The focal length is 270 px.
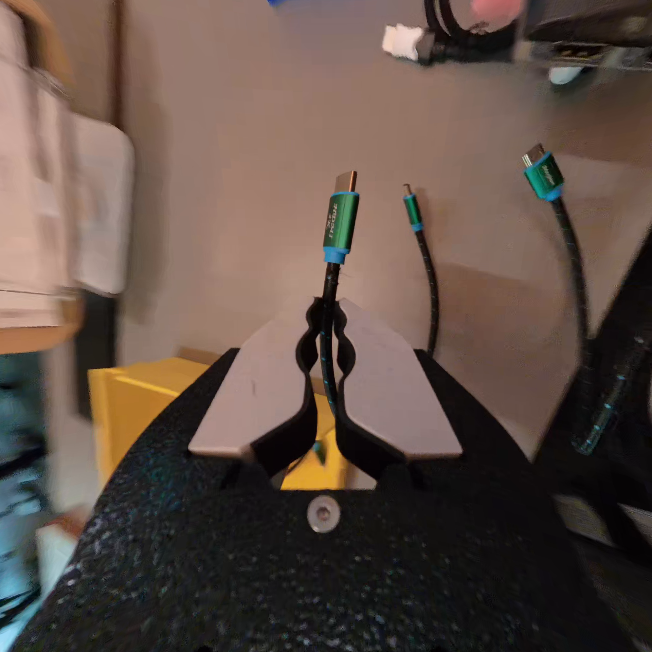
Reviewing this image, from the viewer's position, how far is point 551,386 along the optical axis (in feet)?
0.887

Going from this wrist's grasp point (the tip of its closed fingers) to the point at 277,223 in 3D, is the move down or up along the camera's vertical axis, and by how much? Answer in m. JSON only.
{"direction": "up", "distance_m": 0.112}

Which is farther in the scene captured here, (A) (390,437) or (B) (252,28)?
(B) (252,28)

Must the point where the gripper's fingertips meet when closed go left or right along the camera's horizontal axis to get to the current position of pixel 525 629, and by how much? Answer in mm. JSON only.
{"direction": "right", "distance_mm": 28}

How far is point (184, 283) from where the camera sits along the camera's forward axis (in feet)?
1.260

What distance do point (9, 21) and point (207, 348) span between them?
349mm

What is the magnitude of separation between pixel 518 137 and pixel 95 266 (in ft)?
1.847

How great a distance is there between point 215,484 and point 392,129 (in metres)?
0.324

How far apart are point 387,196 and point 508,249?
12.8 centimetres

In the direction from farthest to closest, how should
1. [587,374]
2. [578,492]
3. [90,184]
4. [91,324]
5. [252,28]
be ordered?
[91,324]
[90,184]
[578,492]
[252,28]
[587,374]

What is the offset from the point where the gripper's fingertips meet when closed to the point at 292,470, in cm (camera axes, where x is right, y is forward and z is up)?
(-4.6, 24.0, -21.3)

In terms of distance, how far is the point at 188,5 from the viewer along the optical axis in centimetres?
30.5

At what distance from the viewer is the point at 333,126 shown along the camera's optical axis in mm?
286

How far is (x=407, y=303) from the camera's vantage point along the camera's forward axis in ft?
0.979

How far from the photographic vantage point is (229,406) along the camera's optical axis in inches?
2.89

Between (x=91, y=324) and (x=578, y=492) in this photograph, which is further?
(x=91, y=324)

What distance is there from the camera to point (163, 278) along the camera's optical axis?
0.394 metres

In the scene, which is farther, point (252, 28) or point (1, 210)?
point (252, 28)

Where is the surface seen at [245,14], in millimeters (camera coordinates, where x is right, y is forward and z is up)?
(-85, 290, 330)

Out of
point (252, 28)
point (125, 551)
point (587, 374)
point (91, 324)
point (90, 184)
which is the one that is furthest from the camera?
point (91, 324)

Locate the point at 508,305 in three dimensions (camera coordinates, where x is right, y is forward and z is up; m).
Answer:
(0.180, 0.269, 0.020)

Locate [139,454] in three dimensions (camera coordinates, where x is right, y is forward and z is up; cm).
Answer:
(-4.3, 6.2, -2.9)

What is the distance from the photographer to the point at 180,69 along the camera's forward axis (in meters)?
0.323

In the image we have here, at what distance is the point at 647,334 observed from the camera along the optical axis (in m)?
0.282

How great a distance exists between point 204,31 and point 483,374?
1.591 feet

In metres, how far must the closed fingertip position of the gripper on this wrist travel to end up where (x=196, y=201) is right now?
0.307

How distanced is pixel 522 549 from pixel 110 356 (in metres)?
0.572
